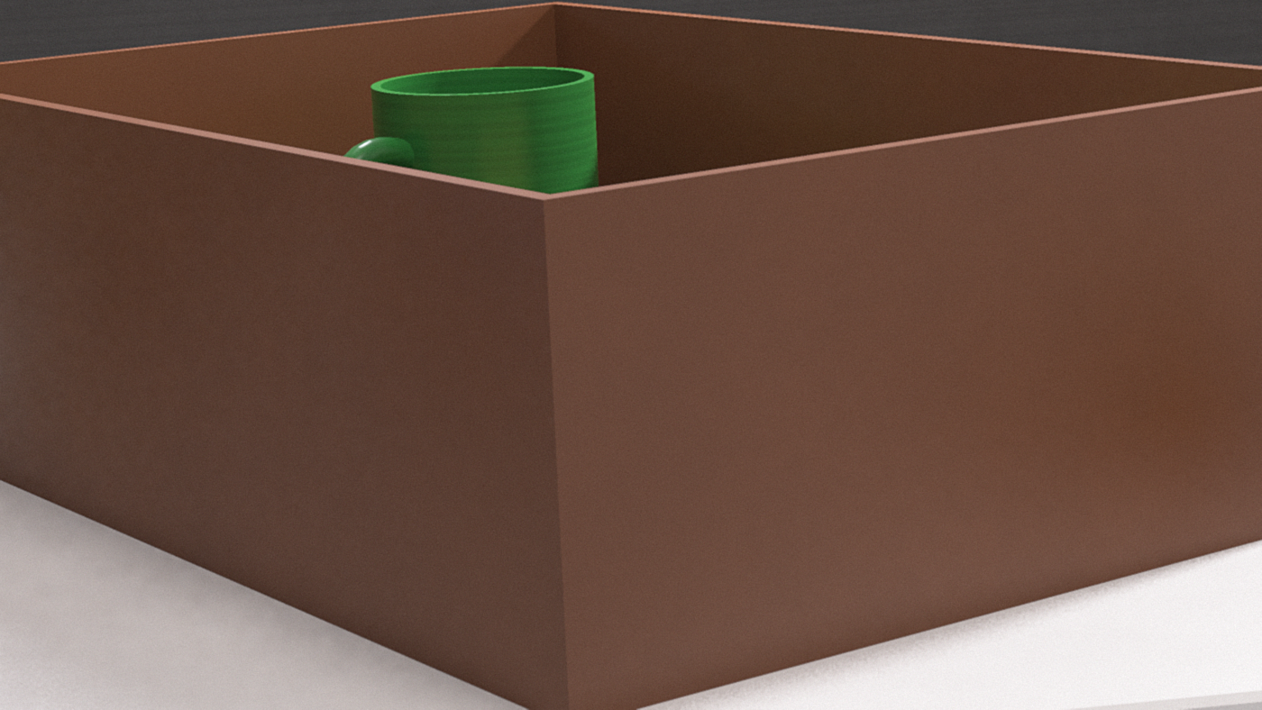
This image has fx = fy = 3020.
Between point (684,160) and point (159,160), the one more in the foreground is point (159,160).
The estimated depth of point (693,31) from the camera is 102.9 cm.
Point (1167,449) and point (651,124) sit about 32.8 cm from each other.
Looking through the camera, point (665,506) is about 68.5 cm away.
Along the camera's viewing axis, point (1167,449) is 77.7 cm out.
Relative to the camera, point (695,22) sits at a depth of 102.8 cm.
